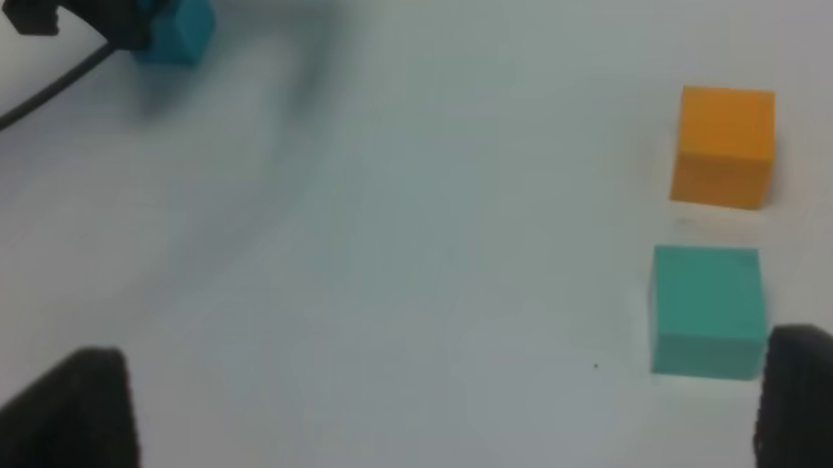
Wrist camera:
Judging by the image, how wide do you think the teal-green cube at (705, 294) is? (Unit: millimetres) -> 42 millimetres
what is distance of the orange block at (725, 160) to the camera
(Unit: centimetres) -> 38.8 centimetres
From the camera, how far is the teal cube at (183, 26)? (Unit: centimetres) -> 48.5 centimetres
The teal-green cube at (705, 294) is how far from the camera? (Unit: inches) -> 13.7 inches
